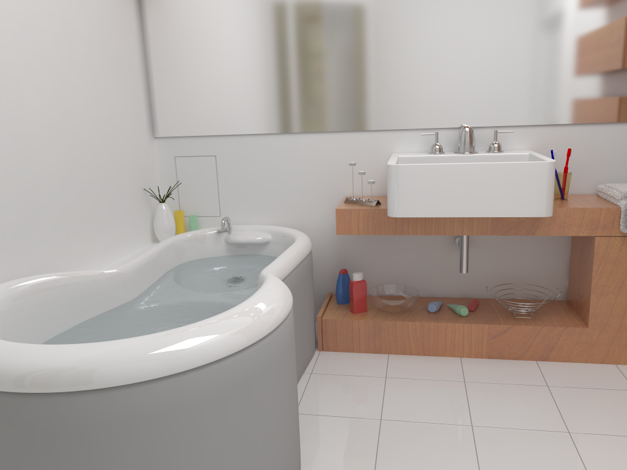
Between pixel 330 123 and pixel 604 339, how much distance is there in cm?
161

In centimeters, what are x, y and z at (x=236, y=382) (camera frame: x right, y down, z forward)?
(-19, 36, 134)

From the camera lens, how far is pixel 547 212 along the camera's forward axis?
2.14m

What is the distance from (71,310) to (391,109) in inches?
66.8

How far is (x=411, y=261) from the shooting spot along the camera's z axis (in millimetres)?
2838

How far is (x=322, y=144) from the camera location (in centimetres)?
278

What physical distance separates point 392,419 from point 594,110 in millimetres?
1678

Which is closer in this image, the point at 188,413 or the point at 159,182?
the point at 188,413

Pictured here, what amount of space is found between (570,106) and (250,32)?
1576 millimetres

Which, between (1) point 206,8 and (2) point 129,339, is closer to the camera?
(2) point 129,339

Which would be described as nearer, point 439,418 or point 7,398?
point 7,398

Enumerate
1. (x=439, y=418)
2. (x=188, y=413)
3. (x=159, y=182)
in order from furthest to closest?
(x=159, y=182)
(x=439, y=418)
(x=188, y=413)

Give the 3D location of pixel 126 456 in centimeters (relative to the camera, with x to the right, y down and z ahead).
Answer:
(-42, 50, 122)

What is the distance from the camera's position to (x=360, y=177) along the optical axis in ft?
9.14

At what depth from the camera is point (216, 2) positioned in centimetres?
271

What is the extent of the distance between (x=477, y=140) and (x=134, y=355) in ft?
6.56

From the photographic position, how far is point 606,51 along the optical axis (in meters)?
2.44

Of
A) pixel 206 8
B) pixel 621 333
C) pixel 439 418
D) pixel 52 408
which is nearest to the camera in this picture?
pixel 52 408

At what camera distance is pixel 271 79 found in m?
2.75

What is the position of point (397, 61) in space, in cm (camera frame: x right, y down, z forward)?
(40, -84, 262)

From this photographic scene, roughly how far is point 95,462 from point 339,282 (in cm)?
170

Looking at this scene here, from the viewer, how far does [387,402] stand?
2.18 meters

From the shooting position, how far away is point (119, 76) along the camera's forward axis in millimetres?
2592
